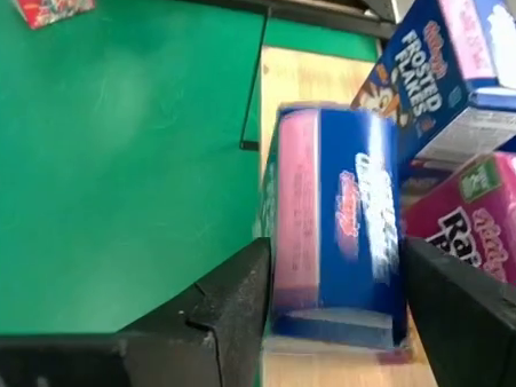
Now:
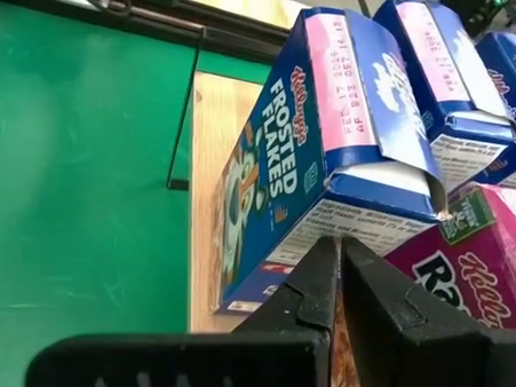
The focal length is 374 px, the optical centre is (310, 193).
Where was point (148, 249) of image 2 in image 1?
[225, 201]
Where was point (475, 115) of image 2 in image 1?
[500, 89]
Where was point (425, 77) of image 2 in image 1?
[457, 56]
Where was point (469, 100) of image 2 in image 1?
[495, 76]
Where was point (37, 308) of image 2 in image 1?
[143, 246]
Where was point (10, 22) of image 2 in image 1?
[108, 4]
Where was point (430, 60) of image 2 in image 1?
[463, 39]
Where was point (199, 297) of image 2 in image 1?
hidden
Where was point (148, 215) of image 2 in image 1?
[224, 173]
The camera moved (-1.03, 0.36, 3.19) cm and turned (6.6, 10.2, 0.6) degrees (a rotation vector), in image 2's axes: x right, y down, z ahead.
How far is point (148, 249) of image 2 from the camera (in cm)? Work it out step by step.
Same point in image 1: (225, 201)
Lens distortion: small
Without the rotation = (225, 201) rotated by (-6.6, -10.2, -0.6) degrees = (150, 248)
Disparity in x = 150 - 148 = 2 px, too small to triangulate
Depth: about 32.7 cm
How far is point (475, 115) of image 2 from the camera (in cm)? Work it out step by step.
Same point in image 1: (500, 89)
Lens distortion: small
Without the rotation = (500, 89) rotated by (-6.6, -10.2, -0.6) degrees = (418, 138)
Disparity in x = 418 - 475 = -57 px
Pixels from centre = 418 - 310 = 108 px
Depth = (focal length * move right - pixels from centre * move ahead) / disparity = (374 * (-1.03) - 108 * 3.19) / (-57) = (-385.22 - 344.52) / (-57) = -729.74 / (-57) = 12.8 cm
